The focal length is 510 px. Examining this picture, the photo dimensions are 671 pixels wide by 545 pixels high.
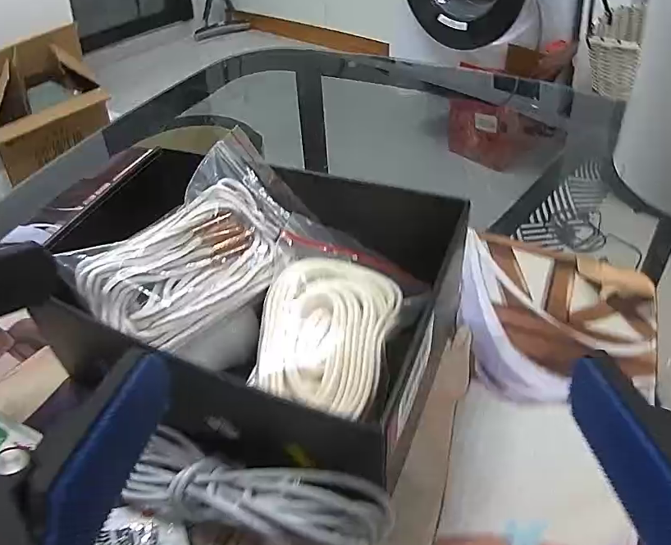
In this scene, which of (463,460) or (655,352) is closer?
(463,460)

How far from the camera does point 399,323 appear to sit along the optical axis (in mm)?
212

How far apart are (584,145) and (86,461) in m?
0.44

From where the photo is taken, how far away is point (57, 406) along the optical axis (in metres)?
0.23

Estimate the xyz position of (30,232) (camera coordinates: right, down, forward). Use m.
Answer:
(-0.238, -0.025, 0.340)

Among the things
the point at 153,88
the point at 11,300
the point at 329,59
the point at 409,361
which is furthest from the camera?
the point at 153,88

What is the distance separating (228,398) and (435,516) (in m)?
0.10

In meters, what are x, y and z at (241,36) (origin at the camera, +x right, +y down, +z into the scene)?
(-0.447, -1.072, 2.106)

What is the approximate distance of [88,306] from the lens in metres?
0.20

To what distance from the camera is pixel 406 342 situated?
0.21 metres

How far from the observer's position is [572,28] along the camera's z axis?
1073 mm

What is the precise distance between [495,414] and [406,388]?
0.271ft

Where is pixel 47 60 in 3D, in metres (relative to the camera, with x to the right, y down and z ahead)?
(-0.846, -0.583, 1.187)

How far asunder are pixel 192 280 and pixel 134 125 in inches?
13.30

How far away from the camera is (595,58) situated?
86.5cm

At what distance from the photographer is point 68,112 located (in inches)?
42.16

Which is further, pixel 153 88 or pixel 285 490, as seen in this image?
pixel 153 88

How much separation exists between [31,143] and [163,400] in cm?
125.1

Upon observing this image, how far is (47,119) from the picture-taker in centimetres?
104.7

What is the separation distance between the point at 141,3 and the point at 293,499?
241.7cm

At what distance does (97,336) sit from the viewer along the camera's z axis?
0.18m

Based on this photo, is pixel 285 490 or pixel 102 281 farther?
pixel 102 281

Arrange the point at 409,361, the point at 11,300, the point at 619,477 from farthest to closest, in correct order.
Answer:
1. the point at 409,361
2. the point at 11,300
3. the point at 619,477
